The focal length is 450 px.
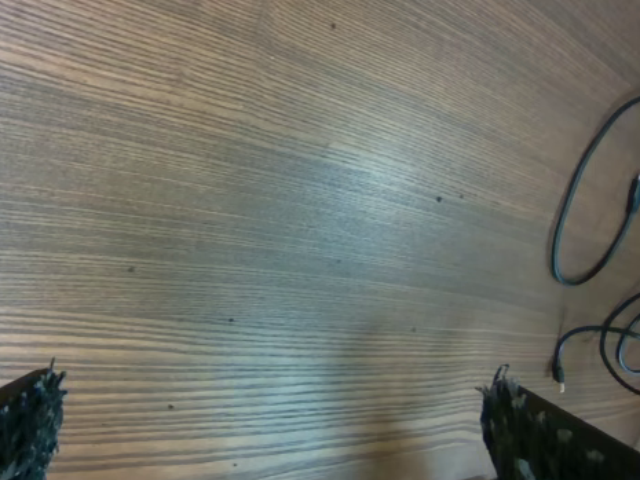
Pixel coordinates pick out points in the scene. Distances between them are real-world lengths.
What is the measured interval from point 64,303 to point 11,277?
1.20 inches

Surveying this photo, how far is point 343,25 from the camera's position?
0.891ft

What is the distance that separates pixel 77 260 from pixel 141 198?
0.159ft

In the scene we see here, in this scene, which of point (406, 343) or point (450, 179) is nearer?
point (450, 179)

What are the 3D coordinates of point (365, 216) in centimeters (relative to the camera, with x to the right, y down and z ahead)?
(3.2, -1.7, 33.2)

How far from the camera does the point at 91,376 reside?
0.261 metres

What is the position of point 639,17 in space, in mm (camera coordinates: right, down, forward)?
(283, -199, 422)

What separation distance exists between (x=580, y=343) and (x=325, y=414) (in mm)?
384

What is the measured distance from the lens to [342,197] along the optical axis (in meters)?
0.315

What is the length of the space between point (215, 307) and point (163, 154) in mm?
107

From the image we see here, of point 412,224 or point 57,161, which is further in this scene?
point 412,224

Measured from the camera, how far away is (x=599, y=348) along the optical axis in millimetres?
630

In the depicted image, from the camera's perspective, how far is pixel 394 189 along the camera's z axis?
33.8 cm

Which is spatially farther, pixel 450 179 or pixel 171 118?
pixel 450 179

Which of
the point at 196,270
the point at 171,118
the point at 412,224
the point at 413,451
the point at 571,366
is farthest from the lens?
the point at 571,366

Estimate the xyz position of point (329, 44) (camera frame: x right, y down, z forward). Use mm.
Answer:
(5, -118, 271)

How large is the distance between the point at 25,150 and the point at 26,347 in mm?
110

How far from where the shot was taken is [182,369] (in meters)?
0.294

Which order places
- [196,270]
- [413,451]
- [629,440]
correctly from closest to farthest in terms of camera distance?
1. [196,270]
2. [413,451]
3. [629,440]

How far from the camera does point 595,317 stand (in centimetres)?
58.9

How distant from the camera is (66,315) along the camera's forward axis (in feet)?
0.790

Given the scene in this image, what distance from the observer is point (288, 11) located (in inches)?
9.86

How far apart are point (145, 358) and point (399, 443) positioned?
0.981 feet
